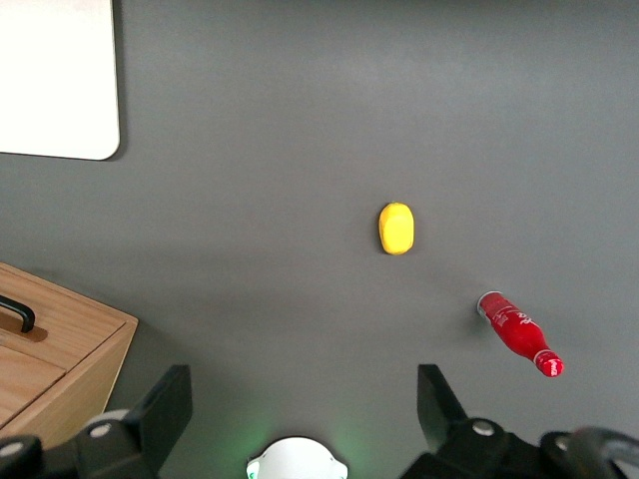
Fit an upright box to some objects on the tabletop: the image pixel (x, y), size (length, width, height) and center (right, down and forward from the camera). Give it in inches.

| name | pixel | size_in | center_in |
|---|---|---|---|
| red bottle | [514, 327] | [1.7, 1.6, 7.2] | [10.9, 4.9, 21.6] |
| yellow oval object | [396, 221] | [2.9, 1.9, 1.7] | [4.5, -0.8, 23.0] |

